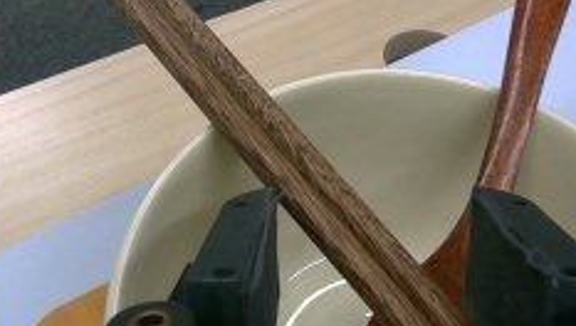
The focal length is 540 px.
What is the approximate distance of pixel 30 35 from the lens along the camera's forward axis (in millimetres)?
1246

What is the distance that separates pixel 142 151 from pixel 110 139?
0.01 meters

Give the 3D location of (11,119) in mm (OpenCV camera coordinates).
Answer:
(-117, -18, 239)

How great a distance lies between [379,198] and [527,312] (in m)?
0.09

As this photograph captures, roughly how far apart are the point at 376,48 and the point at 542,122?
16.3 centimetres

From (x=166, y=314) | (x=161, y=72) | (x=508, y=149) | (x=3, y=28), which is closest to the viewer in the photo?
(x=166, y=314)

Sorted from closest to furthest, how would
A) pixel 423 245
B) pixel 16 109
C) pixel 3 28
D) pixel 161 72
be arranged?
pixel 423 245 < pixel 16 109 < pixel 161 72 < pixel 3 28

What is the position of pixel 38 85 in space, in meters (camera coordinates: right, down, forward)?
(-0.112, -0.035, 0.253)

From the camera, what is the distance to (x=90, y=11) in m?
1.31

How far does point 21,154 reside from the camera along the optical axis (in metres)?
0.23

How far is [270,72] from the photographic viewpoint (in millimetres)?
268

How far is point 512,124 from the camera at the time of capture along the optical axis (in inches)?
4.89

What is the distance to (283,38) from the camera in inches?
11.20

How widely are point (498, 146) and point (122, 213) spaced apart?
0.13 meters

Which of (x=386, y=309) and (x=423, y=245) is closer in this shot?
(x=386, y=309)

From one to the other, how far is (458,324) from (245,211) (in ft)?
0.12

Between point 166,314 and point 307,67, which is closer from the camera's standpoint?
point 166,314

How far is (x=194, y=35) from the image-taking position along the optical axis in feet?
0.34

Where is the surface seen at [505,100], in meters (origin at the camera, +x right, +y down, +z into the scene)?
(0.053, -0.015, 0.126)

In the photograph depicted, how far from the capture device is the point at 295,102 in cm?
13.1

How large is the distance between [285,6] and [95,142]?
0.13m

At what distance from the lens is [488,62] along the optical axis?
24.8cm

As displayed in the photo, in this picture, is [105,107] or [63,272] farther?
[105,107]
